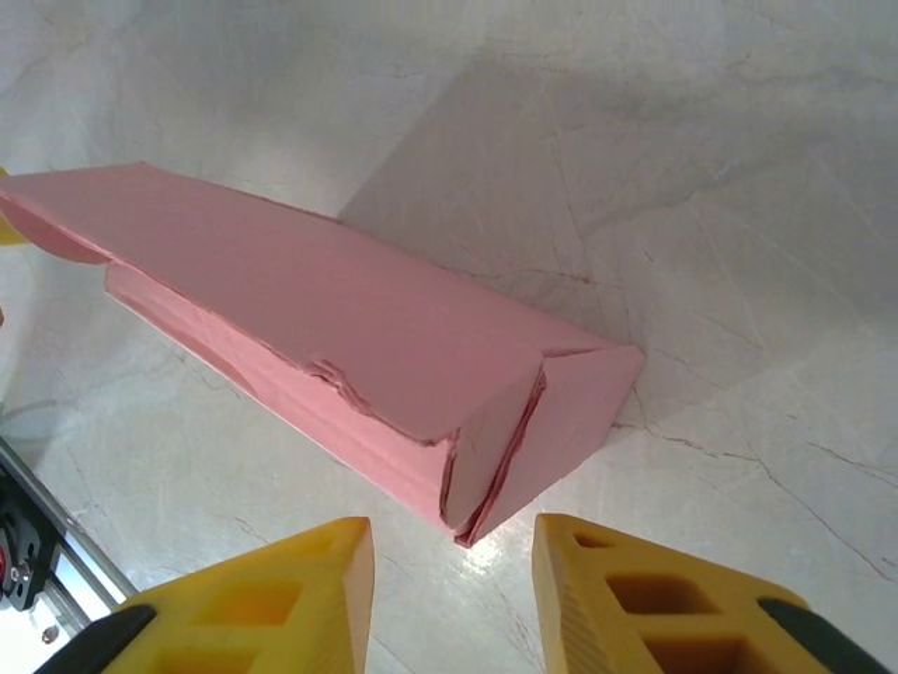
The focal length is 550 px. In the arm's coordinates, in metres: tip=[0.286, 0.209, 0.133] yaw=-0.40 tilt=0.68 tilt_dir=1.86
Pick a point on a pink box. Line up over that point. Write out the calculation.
Pink box: pixel (463, 399)
Where the gripper would land: (512, 507)
Error right in the image ≈ 0.004 m
Error up in the image ≈ 0.026 m
Image right, in the arm's axes = (cos(yaw), sin(yaw)) = (cos(-0.40), sin(-0.40)) = (0.921, -0.389)
Image up, in the arm's axes = (-sin(yaw), cos(yaw)) = (0.389, 0.921)
Move = error right × image right + error up × image up = 0.004 × (0.921, -0.389) + 0.026 × (0.389, 0.921) = (0.014, 0.022) m
Goal = tip + move = (0.286, 0.209) + (0.014, 0.022) = (0.300, 0.231) m
Length of the move = √(0.014² + 0.022²) = 0.026 m
Lined up before the move (within 0.02 m)? 0.026 ≥ 0.02, so no
